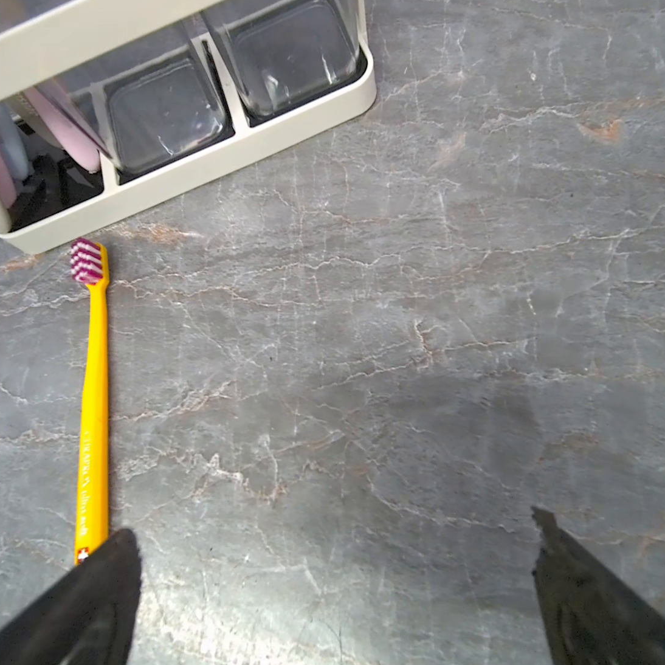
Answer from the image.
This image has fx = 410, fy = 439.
The approach-axis offset between the TCP and the toothbrush holder at (191,177) is 176 millimeters.
Along where the gripper points, the separation between its tips and the yellow toothbrush at (96,399) is 101 millimeters.
The TCP, moving up or down in the tool frame to center on the toothbrush holder at (191,177), needs to go 54 millimeters up.
The horizontal offset in the image from the tool tip to the yellow toothbrush at (96,399) is 119 millimeters left.
